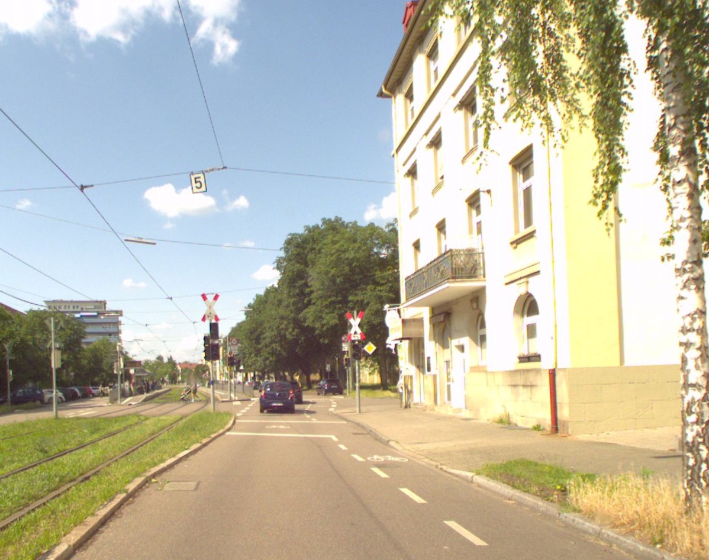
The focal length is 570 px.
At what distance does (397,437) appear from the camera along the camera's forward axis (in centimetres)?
1456

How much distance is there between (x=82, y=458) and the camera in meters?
10.1

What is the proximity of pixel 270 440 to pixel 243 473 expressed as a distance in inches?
210

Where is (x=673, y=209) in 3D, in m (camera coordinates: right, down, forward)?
(2.84, -0.57, 5.99)

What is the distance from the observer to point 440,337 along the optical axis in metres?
23.5

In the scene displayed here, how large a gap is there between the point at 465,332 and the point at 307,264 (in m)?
38.1

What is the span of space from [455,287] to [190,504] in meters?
13.9

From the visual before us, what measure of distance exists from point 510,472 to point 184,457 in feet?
18.9

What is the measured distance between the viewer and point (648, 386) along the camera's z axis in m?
14.4

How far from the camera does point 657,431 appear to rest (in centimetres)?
1337

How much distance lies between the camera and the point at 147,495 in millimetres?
6831

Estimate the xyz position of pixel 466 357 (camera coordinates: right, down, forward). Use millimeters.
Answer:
(3705, 2708, 20580)

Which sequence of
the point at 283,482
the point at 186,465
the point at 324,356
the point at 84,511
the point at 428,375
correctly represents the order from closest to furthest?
the point at 84,511 < the point at 283,482 < the point at 186,465 < the point at 428,375 < the point at 324,356

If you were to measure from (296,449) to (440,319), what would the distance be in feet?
37.0

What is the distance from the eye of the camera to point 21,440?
1410 centimetres

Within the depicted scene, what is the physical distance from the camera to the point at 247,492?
23.6 feet

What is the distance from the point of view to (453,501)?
23.6 ft

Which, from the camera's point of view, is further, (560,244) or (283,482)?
(560,244)

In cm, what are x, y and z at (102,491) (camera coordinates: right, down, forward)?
(-316, 259, 651)

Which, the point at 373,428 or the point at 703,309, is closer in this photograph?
the point at 703,309

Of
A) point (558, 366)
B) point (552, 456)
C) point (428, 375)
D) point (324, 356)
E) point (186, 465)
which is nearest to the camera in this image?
point (186, 465)

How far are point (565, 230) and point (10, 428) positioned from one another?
17605 mm
